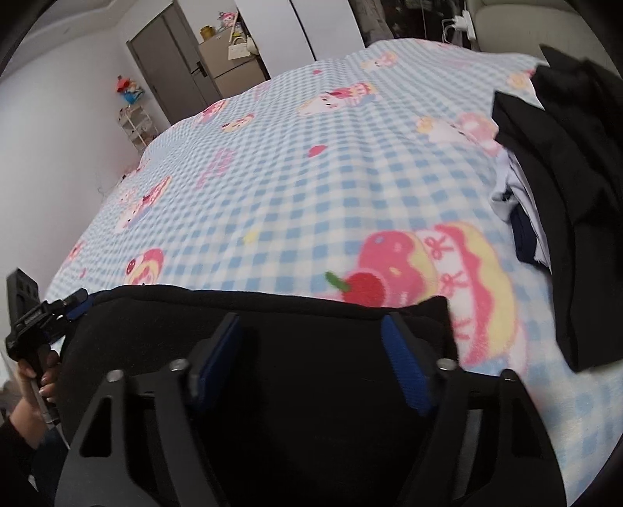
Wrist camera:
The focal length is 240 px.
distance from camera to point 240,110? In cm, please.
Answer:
71.3 centimeters
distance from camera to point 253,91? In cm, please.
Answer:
79.8 centimeters
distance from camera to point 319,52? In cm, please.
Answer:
129.7 centimeters
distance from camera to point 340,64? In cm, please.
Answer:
70.6 centimeters
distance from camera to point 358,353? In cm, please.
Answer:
10.2 centimeters
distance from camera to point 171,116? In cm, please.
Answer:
208.7 centimeters
